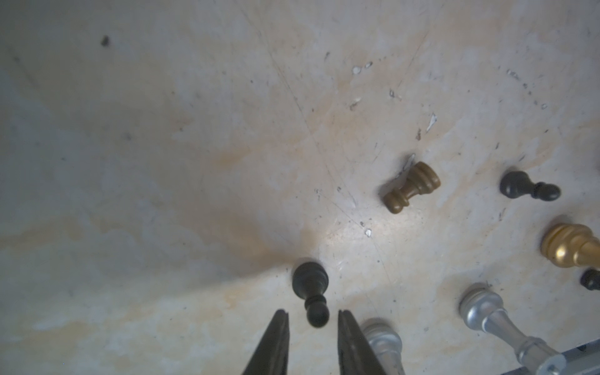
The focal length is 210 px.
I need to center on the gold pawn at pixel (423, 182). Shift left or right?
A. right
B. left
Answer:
A.
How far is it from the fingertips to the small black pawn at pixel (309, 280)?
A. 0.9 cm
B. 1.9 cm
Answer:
B.
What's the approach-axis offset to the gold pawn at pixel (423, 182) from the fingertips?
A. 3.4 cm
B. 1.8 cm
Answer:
A.
